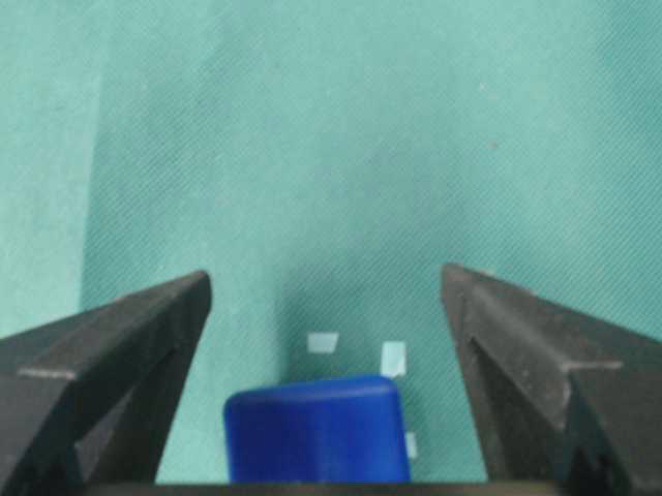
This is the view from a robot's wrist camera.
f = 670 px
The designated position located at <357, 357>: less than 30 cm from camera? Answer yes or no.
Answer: yes
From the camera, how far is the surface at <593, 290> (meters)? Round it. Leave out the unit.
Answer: 0.21
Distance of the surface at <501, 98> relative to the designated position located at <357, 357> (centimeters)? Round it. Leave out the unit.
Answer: 9
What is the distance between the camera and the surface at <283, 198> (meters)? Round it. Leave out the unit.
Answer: 0.21
